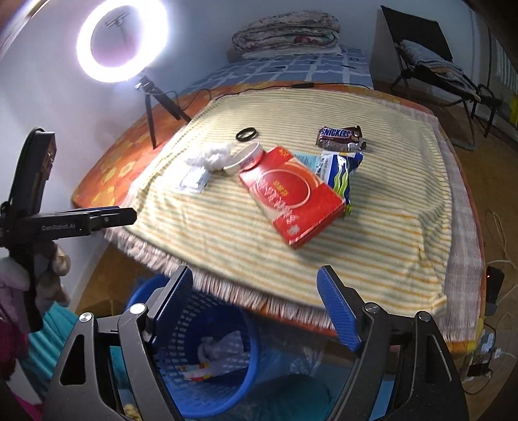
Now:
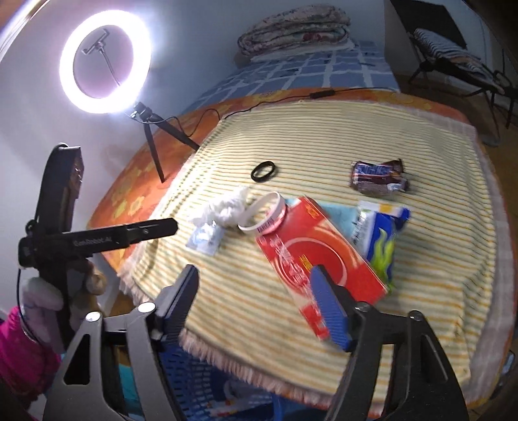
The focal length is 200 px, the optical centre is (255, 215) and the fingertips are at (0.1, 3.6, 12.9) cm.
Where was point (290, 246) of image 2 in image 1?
[265, 175]
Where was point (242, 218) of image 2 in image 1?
[227, 162]
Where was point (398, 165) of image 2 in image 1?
[357, 131]
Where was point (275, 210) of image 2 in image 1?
[255, 151]
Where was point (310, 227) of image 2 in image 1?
[282, 163]
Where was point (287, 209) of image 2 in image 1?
[264, 153]
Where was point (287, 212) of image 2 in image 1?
[264, 155]
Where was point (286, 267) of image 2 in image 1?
[262, 190]
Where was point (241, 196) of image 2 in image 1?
[227, 147]
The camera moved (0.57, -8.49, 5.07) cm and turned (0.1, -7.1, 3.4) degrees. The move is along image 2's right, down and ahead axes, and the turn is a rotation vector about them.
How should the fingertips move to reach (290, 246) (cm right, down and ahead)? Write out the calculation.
Match in image 1: (265, 175)
Lens distortion: small
Corrected for the turn = (265, 175) rotated by (-0.1, 7.1, -3.4) degrees = (288, 174)
Disparity in y = 174 − 246 = -72 px
Pixels from centre = 174 − 215 = -41 px
Depth = (focal length × move down − pixels from centre × move ahead) ÷ disparity = (200 × (-8.49) − (-41) × 5.07) ÷ (-72) = (-1698 − (-207.87)) ÷ (-72) = -1490.13 ÷ (-72) = 20.7 cm
Right of the camera = (x − centre x) × depth ÷ focal length = (290 − 255) × 20.7 ÷ 200 = 3.6 cm
Down from the camera = (y − centre y) × depth ÷ focal length = (246 − 215) × 20.7 ÷ 200 = 3.2 cm
Offset = (right, down, depth) − fingertips = (3.6, 3.2, 20.7) − (0.1, 3.6, 12.9) = (3.5, -0.4, 7.8) cm
Would closing now pinch that exact spot? no
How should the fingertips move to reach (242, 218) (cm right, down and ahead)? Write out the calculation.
Match in image 1: (227, 162)
Lens distortion: small
Corrected for the turn = (227, 162) rotated by (-0.1, 7.1, -3.4) degrees = (249, 164)
Disparity in y = 164 − 218 = -54 px
Pixels from centre = 164 − 215 = -51 px
Depth = (focal length × move down − pixels from centre × move ahead) ÷ disparity = (200 × (-8.49) − (-51) × 5.07) ÷ (-54) = (-1698 − (-258.57)) ÷ (-54) = -1439.43 ÷ (-54) = 26.7 cm
Right of the camera = (x − centre x) × depth ÷ focal length = (242 − 255) × 26.7 ÷ 200 = -1.7 cm
Down from the camera = (y − centre y) × depth ÷ focal length = (218 − 215) × 26.7 ÷ 200 = 0.4 cm
Offset = (right, down, depth) − fingertips = (-1.7, 0.4, 26.7) − (0.1, 3.6, 12.9) = (-1.8, -3.2, 13.8) cm
Would closing now pinch that exact spot? no
